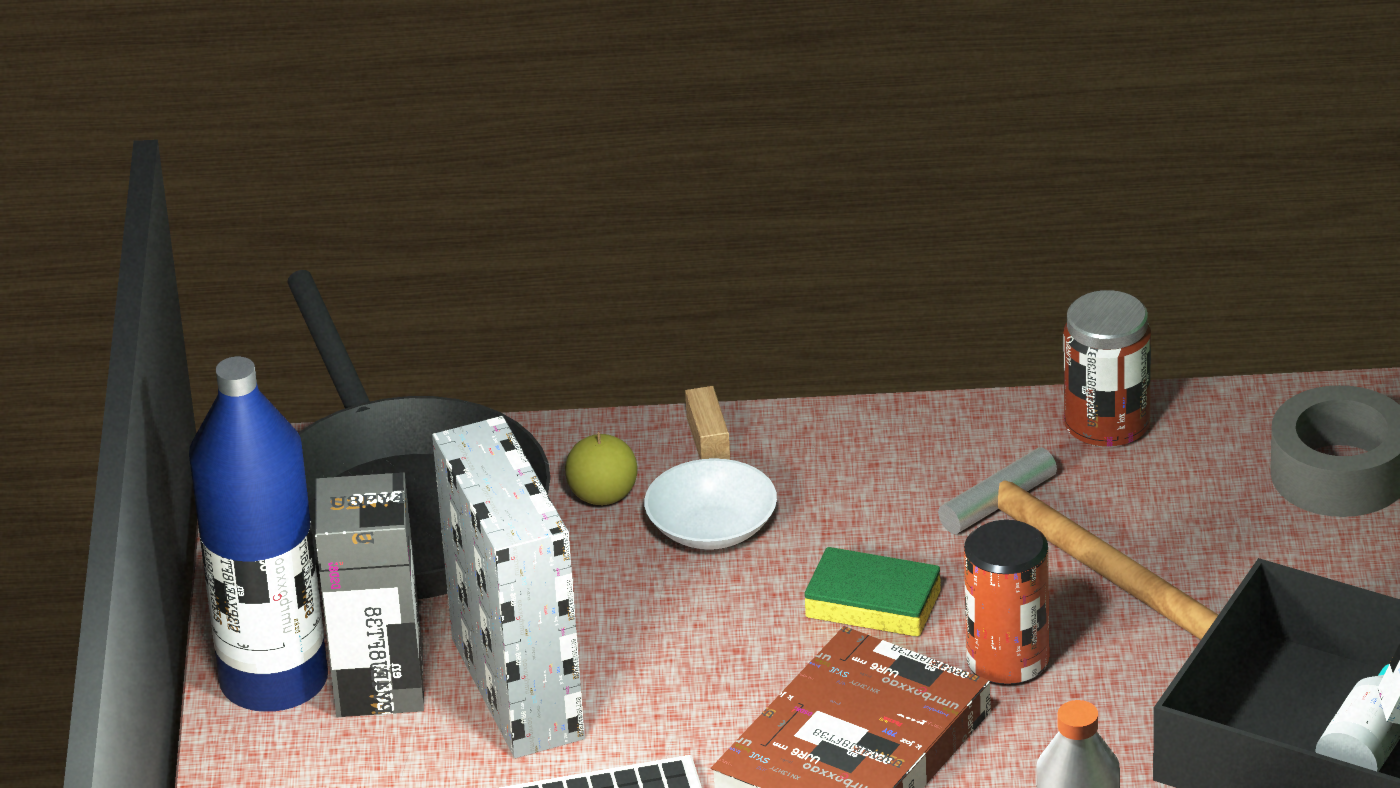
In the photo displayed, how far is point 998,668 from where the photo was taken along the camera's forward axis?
424.3 centimetres

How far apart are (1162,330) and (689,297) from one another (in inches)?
20.88

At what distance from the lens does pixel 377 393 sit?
5.88 m

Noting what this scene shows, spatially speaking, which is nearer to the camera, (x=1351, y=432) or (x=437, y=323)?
(x=1351, y=432)

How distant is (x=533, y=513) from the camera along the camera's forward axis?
411.8 centimetres

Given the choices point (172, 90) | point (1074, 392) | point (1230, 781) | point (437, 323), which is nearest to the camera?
point (1230, 781)

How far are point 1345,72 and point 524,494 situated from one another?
7.768 ft

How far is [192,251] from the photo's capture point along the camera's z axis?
6.10 m

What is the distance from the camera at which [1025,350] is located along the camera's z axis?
5.88 metres

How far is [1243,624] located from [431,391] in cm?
179.3

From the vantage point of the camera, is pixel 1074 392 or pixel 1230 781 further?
pixel 1074 392

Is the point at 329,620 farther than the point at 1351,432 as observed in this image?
No

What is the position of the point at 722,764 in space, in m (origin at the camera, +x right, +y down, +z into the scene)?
(0.017, 0.287, 4.147)

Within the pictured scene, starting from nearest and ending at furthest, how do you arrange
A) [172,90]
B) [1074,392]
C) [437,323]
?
[1074,392] → [437,323] → [172,90]

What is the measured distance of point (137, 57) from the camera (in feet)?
21.08

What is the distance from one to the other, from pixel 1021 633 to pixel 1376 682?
282 mm

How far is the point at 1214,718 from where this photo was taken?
4.21m

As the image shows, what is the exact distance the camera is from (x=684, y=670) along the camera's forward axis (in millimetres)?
4289

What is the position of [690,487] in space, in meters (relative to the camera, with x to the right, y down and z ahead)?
(-0.008, 0.078, 4.454)

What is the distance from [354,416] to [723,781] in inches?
21.79

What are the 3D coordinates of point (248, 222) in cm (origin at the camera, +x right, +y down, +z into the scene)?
(-51.8, -19.7, 614.4)

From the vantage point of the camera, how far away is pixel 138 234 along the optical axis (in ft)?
14.10

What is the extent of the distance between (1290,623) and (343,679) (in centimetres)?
75.5
